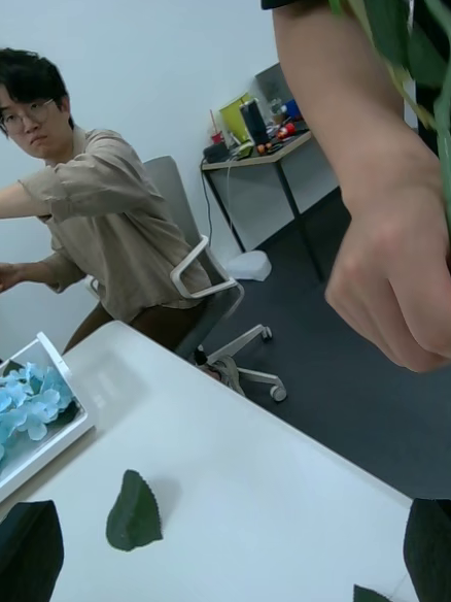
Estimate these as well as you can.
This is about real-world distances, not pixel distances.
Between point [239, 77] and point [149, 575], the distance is 276.1 cm.
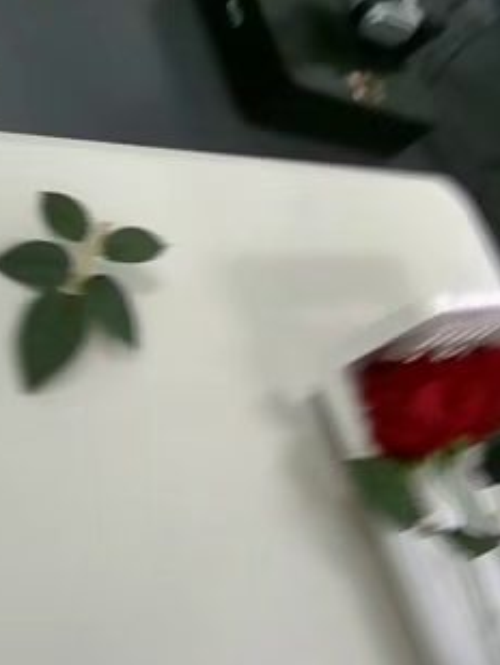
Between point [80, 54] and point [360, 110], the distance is 85.1 cm.
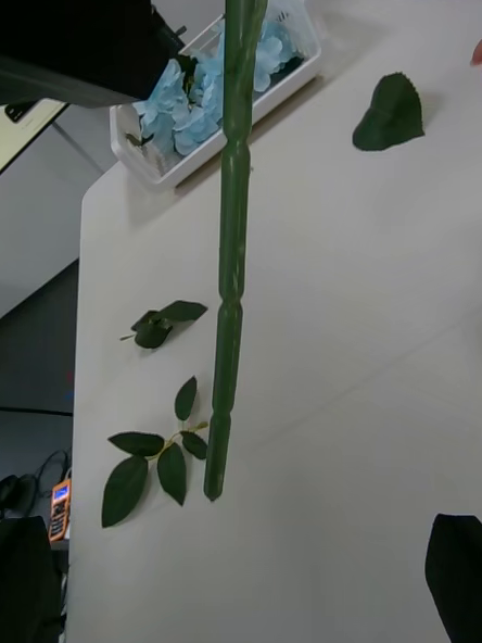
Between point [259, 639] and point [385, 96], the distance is 53.6 cm.
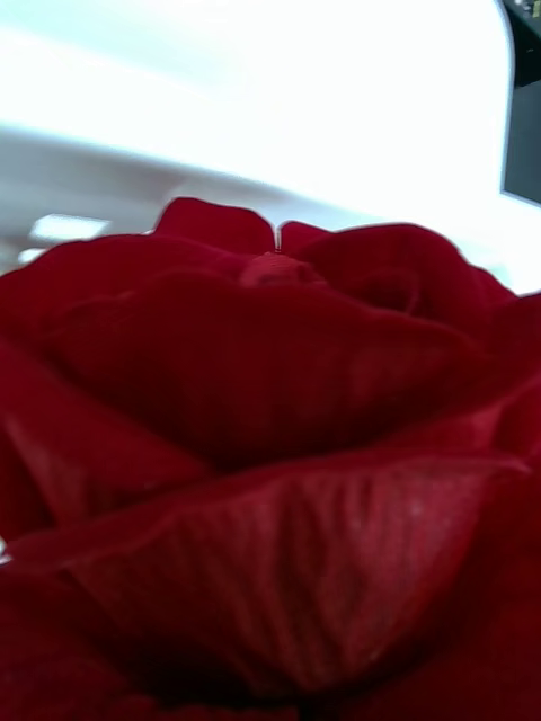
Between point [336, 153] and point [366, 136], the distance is 2.7 cm.
